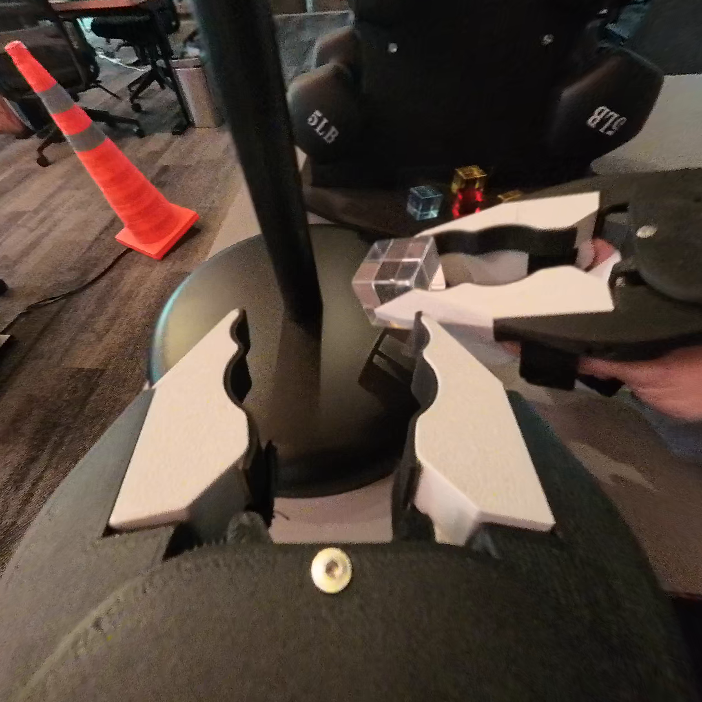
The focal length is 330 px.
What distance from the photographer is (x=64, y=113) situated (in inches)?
40.61

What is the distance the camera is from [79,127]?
107.0cm

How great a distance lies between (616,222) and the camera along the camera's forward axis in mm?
149

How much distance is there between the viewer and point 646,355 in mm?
125

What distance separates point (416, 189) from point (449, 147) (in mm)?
65

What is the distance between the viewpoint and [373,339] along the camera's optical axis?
0.227 meters

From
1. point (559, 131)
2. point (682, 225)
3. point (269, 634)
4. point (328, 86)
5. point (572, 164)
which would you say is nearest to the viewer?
point (269, 634)

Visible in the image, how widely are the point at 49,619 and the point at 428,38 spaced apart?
1.343 feet

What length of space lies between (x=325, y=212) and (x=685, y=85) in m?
0.699

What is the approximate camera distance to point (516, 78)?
1.007 ft

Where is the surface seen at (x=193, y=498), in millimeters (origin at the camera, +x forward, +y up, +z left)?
(62, -28, 31)

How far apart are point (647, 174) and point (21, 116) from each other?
3561mm

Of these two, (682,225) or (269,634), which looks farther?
(682,225)

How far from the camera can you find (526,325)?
137 millimetres

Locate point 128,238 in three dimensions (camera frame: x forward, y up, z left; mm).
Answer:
(1460, 525, 1037)

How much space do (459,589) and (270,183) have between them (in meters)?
0.165

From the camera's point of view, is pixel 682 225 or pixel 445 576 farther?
pixel 682 225

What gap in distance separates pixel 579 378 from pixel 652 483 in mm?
73

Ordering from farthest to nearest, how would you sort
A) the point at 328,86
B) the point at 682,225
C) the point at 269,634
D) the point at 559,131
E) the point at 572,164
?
1. the point at 572,164
2. the point at 559,131
3. the point at 328,86
4. the point at 682,225
5. the point at 269,634

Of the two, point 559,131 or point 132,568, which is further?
point 559,131

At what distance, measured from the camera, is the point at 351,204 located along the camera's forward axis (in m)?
0.364

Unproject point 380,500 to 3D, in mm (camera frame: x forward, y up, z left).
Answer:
(198, -89, -16)

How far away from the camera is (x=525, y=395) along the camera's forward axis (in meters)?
0.238
